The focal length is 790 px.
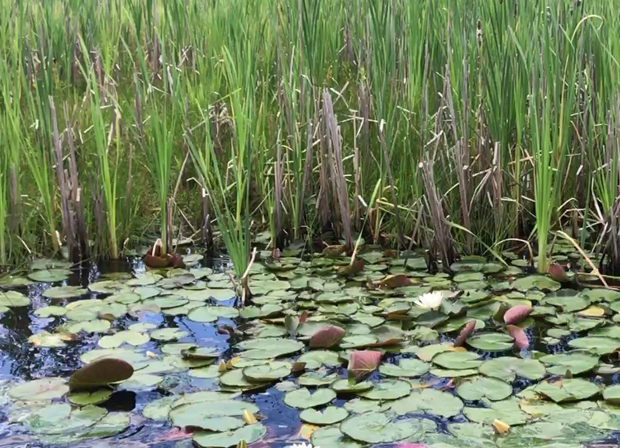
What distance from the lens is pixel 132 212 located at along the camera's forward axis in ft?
10.8

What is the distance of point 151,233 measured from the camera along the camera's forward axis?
10.9ft

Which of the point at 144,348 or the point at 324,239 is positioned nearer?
the point at 144,348

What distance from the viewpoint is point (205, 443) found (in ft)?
5.73

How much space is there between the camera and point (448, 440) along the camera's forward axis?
69.1 inches

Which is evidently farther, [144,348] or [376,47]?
[376,47]

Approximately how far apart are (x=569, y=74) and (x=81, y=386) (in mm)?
2057

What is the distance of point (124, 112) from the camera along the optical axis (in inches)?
134

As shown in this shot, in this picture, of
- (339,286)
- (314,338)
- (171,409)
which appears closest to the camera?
(171,409)

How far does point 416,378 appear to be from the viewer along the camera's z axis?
2.08m

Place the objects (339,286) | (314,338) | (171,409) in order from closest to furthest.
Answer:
(171,409) → (314,338) → (339,286)

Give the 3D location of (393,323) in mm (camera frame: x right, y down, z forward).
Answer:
(257, 306, 2418)

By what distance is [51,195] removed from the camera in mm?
3164

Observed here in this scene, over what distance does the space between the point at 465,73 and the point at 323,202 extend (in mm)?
759

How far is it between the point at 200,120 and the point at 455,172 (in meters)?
1.05

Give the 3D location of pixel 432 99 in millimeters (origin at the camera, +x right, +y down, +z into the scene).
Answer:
(487, -497, 3146)

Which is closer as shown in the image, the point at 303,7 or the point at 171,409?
the point at 171,409

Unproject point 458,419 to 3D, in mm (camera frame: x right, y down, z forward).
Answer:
(354, 466, 1861)

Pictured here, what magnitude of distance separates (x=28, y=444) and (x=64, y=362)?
1.45 ft

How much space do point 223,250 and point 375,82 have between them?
0.89 metres

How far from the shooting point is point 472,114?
3.07 meters

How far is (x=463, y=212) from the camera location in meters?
2.87

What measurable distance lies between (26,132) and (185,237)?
29.6 inches
